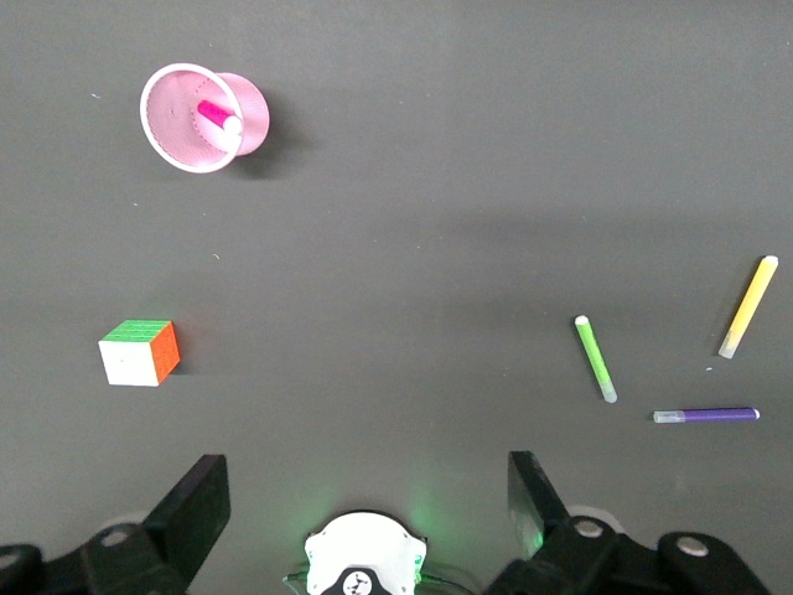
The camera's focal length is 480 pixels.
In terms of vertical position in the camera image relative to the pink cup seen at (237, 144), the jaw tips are further down.
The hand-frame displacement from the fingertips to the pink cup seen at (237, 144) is 0.14 m left, 0.18 m up and 0.28 m forward.
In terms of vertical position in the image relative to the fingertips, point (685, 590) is further down.
